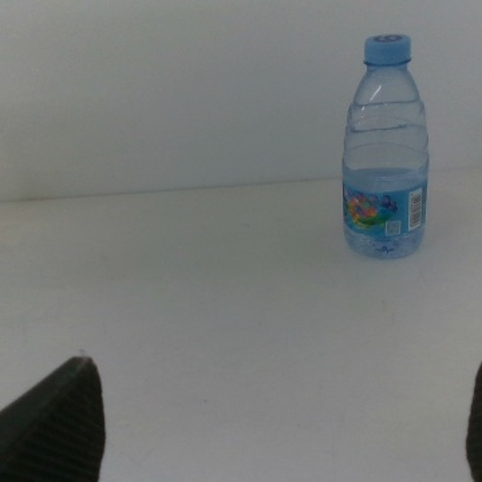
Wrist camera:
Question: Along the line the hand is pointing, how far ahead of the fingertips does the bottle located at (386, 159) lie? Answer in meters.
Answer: 0.345 m

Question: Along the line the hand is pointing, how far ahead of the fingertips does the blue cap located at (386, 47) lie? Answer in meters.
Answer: 0.348 m

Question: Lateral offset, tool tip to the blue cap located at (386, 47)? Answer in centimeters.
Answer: Right 8.5 cm

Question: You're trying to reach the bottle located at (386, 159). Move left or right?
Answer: Right

